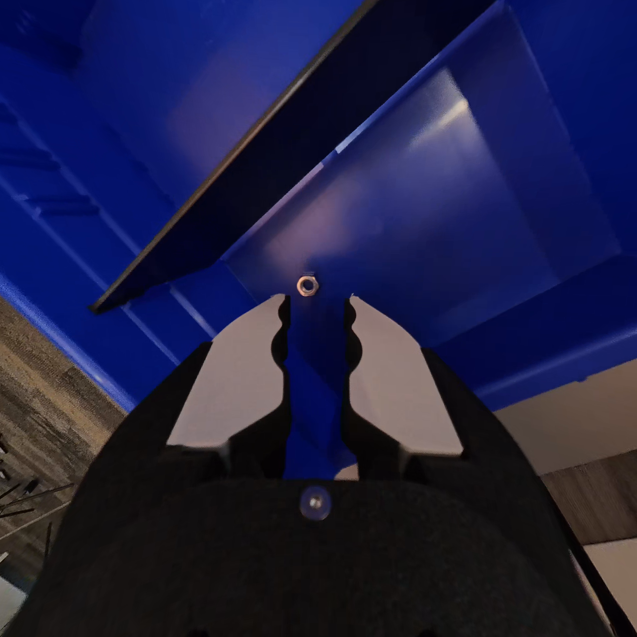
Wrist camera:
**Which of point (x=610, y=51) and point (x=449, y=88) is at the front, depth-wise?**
point (x=610, y=51)

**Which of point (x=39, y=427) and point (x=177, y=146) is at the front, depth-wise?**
point (x=177, y=146)

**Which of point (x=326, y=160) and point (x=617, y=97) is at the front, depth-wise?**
point (x=617, y=97)

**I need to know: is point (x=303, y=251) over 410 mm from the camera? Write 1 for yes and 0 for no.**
0

